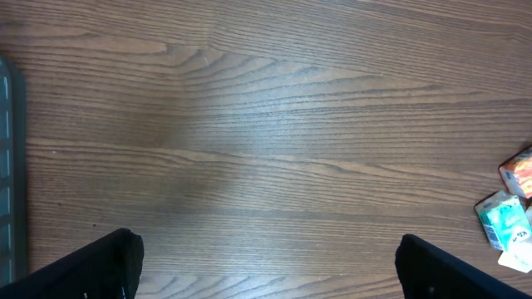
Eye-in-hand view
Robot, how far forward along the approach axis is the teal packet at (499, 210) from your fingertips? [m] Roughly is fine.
0.24 m.
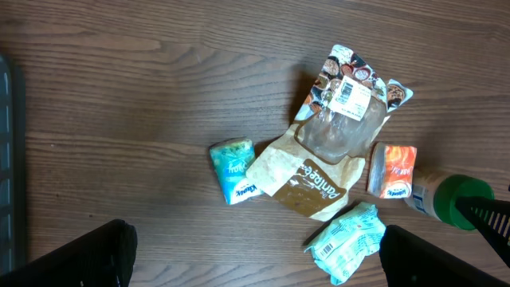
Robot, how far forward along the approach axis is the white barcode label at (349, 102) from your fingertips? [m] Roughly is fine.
0.22 m.
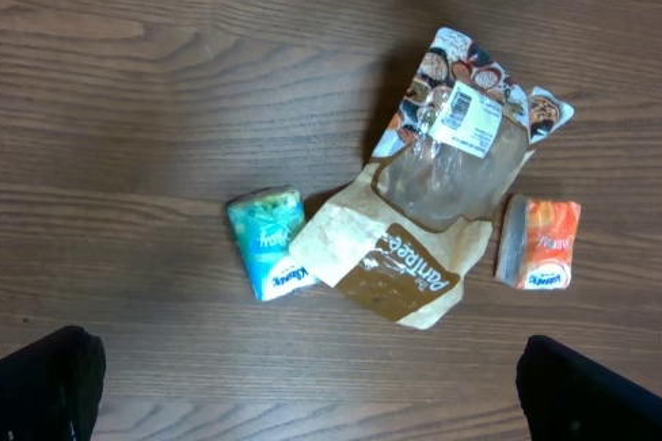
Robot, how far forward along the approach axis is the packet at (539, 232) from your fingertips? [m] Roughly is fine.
0.23 m.
